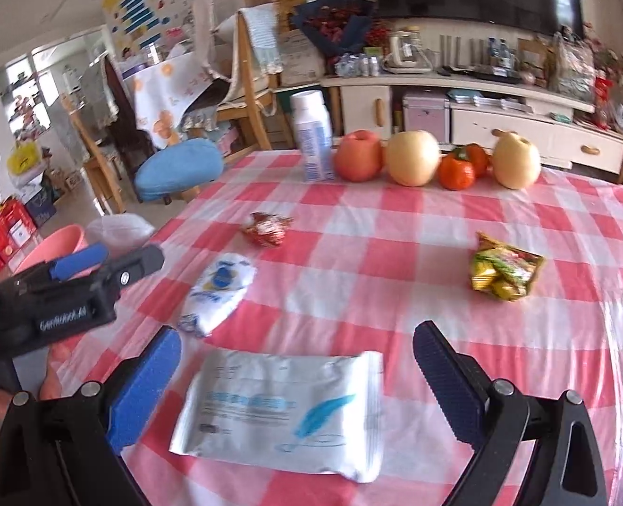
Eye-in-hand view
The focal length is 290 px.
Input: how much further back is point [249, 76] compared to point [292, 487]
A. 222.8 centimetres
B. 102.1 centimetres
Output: B
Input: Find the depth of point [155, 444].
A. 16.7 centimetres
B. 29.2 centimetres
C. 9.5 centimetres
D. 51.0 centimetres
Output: A
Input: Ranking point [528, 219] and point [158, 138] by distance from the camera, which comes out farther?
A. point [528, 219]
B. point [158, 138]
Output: B
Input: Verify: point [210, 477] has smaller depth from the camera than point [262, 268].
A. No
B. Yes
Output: B
